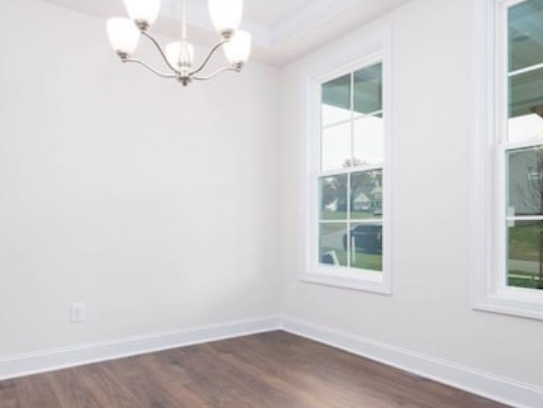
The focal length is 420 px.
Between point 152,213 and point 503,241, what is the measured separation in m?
2.65

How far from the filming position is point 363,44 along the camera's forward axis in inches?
136

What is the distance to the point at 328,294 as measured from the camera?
145 inches

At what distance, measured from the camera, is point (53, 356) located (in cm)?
305

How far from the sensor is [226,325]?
3.86 m

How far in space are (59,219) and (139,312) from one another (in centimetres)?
97

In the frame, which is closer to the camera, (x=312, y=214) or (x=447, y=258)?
(x=447, y=258)

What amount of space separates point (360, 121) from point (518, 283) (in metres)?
1.83

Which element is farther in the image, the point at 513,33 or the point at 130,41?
the point at 513,33

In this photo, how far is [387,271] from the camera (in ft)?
10.3

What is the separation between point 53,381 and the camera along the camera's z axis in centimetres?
280

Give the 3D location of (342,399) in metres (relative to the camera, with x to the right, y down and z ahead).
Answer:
(0.43, 1.19, 2.46)

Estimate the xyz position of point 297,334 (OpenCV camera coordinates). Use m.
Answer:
(0.25, 1.26, 3.93)

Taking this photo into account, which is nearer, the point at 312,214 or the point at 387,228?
the point at 387,228

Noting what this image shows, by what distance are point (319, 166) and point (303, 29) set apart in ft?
3.96

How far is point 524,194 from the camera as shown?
2509 millimetres

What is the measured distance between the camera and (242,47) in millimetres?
2255

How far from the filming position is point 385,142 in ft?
10.5

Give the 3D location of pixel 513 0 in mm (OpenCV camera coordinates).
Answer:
(1467, -1221, 2575)

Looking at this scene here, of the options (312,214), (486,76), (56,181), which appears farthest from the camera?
(312,214)

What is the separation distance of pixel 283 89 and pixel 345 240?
170cm

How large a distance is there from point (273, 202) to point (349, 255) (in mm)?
1001

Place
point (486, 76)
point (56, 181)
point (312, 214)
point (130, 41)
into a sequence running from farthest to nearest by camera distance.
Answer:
point (312, 214)
point (56, 181)
point (486, 76)
point (130, 41)
